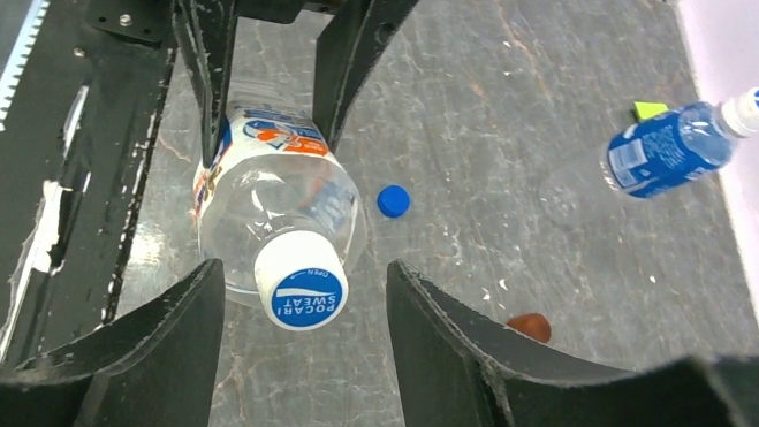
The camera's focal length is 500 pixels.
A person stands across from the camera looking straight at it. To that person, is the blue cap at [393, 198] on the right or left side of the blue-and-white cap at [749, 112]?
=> right
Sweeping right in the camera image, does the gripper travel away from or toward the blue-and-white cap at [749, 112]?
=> toward
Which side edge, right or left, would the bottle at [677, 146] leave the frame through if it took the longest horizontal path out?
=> left
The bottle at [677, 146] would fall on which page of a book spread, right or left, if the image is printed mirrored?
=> left
